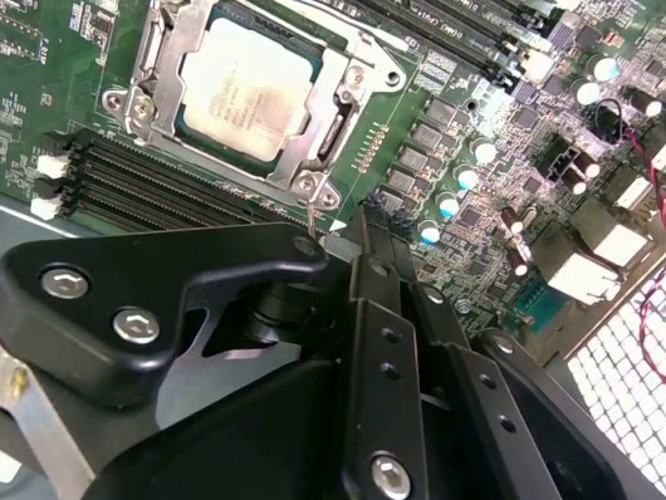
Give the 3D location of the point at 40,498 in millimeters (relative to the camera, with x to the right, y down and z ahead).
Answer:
(-81, 69, 135)

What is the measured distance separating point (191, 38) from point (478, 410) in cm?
15.8

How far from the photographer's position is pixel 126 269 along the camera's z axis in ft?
0.269

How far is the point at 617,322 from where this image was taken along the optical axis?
0.191m

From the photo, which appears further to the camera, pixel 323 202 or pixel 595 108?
pixel 323 202

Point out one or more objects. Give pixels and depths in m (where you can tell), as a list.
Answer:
- thin metal locking lever (313, 205): 0.216 m
- red wire (665, 216)
- cpu cover (174, 47): 0.180 m

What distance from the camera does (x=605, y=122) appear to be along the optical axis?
0.608ft

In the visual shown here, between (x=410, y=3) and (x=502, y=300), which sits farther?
(x=502, y=300)

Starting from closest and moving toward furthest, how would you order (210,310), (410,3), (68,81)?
(210,310), (410,3), (68,81)

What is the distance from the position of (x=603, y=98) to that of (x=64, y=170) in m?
0.203

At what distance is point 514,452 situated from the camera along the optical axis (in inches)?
2.95

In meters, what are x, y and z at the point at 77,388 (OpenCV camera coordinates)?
(-0.035, 0.019, 0.068)

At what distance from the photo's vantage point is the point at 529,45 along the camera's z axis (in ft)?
0.556

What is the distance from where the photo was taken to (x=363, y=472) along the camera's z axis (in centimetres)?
6.1

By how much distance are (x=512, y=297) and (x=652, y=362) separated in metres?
0.074

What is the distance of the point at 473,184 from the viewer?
19.9 centimetres

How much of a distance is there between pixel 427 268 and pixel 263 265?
0.140m

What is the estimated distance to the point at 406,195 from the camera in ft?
0.691
